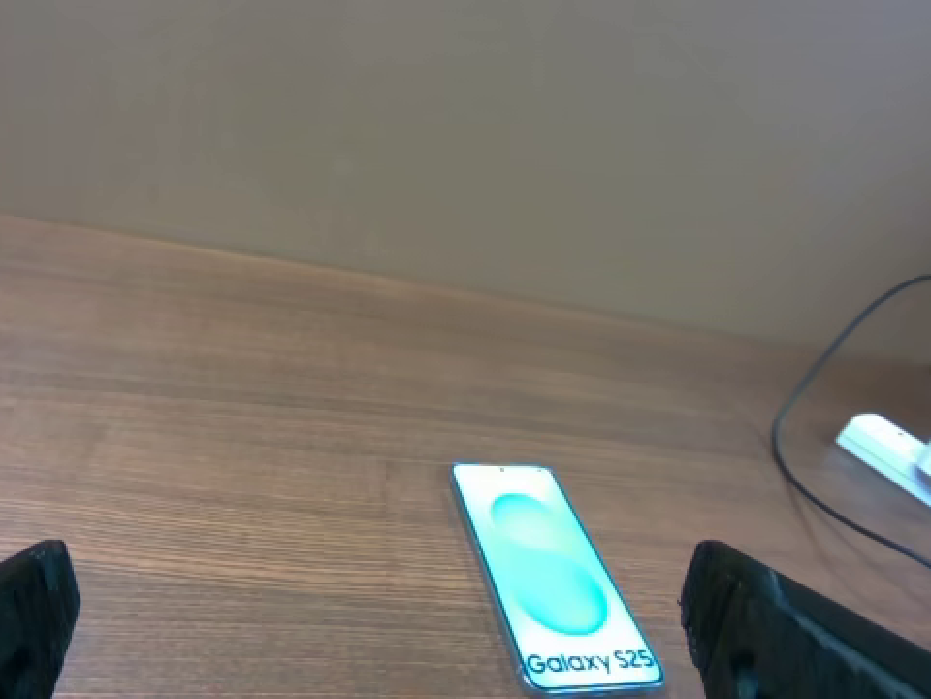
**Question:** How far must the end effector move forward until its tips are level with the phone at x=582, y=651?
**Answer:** 126 millimeters

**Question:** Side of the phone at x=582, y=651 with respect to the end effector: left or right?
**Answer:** Right

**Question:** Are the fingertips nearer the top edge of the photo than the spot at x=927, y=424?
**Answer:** No

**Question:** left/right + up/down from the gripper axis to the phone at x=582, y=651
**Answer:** Right by 90 millimeters, down by 178 millimeters

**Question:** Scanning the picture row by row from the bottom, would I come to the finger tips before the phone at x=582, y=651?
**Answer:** No

